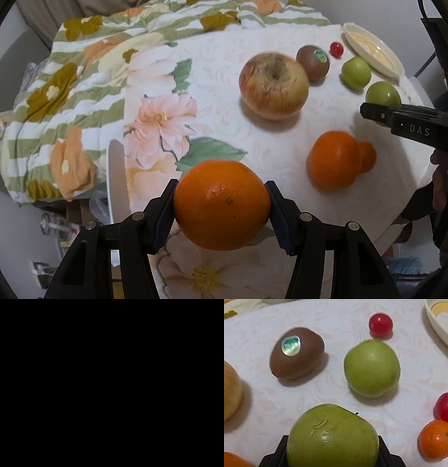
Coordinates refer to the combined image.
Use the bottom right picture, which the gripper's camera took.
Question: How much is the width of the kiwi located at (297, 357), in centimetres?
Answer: 6.1 centimetres

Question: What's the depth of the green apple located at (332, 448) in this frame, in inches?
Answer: 3.2 inches

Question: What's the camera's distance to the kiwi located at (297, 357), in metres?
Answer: 0.160 metres

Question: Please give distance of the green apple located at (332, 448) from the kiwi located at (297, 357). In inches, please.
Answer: 4.2 inches

